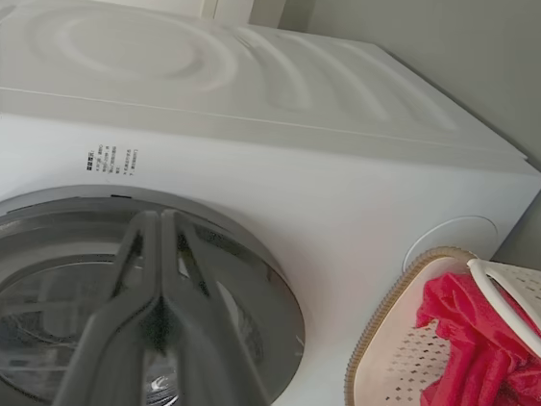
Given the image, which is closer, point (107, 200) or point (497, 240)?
point (107, 200)

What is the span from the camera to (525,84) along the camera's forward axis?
67.6 centimetres

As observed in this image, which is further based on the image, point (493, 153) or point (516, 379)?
point (493, 153)

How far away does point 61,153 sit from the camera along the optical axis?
41.7 cm

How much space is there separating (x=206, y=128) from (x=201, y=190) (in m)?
0.06

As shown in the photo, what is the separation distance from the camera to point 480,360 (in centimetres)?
54.4

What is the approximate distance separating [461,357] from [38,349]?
496mm

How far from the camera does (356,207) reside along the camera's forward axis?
0.53 m

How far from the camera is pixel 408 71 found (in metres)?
0.83

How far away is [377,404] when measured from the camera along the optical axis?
0.66m

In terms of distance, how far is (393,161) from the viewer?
20.73 inches

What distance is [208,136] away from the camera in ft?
1.52

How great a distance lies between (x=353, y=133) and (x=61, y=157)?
1.033ft

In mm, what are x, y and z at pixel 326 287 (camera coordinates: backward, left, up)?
(-572, -59, -96)

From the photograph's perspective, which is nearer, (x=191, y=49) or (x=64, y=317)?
(x=64, y=317)

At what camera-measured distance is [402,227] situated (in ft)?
1.82

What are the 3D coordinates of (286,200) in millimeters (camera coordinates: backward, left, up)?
(-503, -14, 2)

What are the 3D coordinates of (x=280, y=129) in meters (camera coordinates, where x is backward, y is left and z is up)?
(-0.513, -0.008, 0.077)

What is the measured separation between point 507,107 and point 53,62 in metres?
0.58

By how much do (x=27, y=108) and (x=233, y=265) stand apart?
0.25 metres

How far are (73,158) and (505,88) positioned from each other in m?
0.57

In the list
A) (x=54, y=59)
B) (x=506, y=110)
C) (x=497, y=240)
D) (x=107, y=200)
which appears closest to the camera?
(x=107, y=200)

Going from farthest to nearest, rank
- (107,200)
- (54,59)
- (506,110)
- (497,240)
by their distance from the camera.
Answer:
(506,110), (497,240), (54,59), (107,200)
